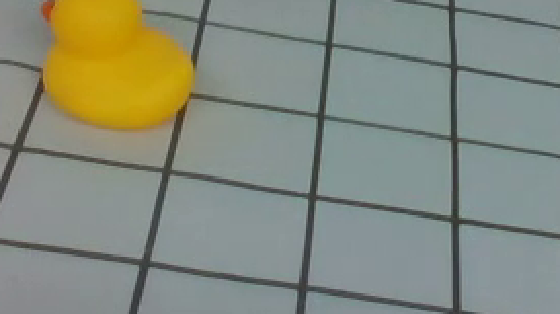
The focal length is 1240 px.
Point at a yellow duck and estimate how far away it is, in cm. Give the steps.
Position in the image: (115, 72)
Edge pixels: (57, 103), (146, 27)
Size in the image = sqrt((146 - 57)^2 + (103 - 27)^2) = 117 px
True size: about 3.7 cm
Distance = focal length * true size / size in the image = 1240 * 3.7 / 117 = 39.2 cm
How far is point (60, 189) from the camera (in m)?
0.374
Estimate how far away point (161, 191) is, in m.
0.382
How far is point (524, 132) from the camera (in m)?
0.437
